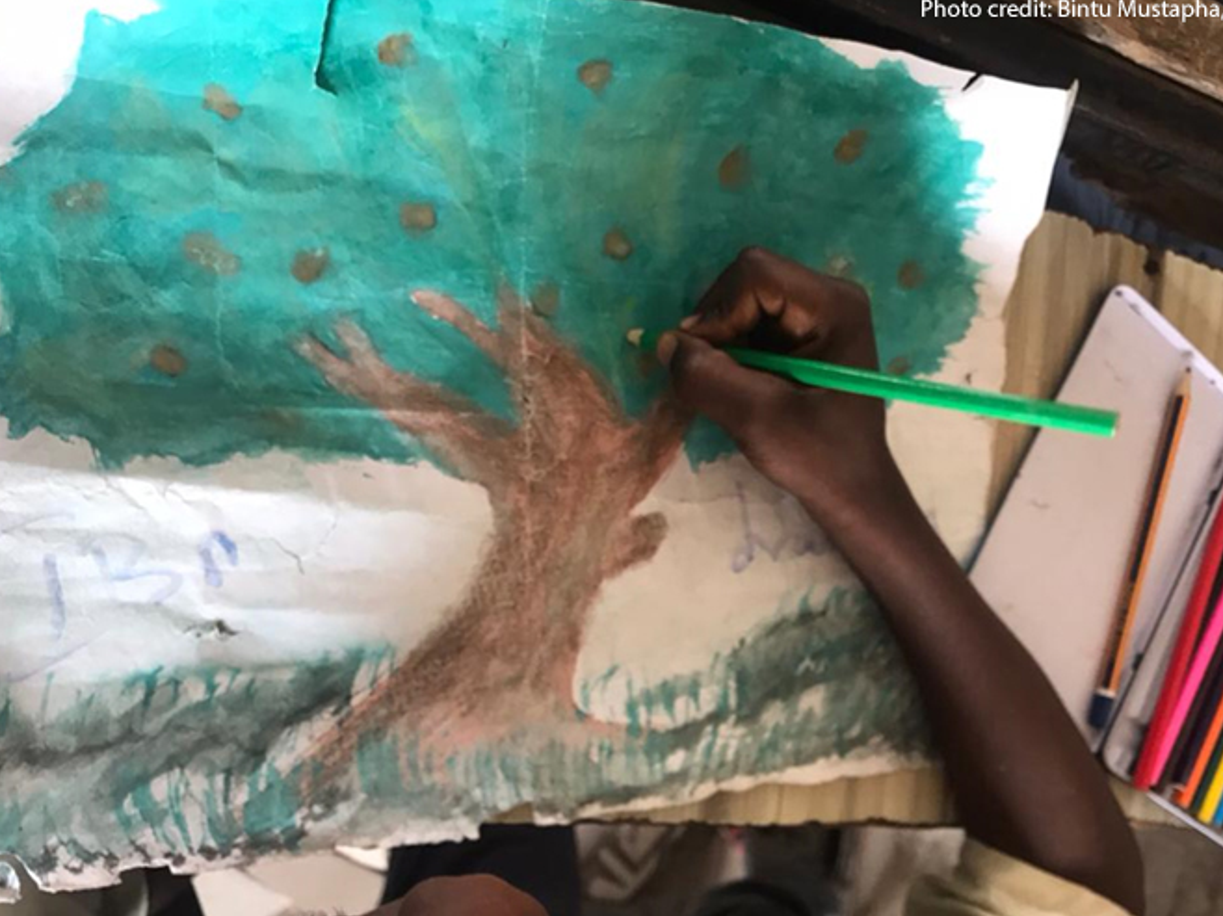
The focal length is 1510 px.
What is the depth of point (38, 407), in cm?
53.0
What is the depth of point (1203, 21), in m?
0.638
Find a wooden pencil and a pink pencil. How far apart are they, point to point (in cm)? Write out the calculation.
Wooden pencil: pixel (1140, 554), depth ≈ 67.7 cm
Pink pencil: pixel (1222, 615), depth ≈ 68.0 cm
Gap across the image ≈ 4.7 cm
Depth gap = 68.0 - 67.7 = 0.3 cm
Distance = √(gap across the image² + depth gap²) = √(4.7² + 0.3²) = 4.7 cm
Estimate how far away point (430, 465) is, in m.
0.571
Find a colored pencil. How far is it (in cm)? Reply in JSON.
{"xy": [930, 394], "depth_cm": 53.0}
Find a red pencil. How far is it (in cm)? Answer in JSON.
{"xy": [1192, 625], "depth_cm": 68.0}
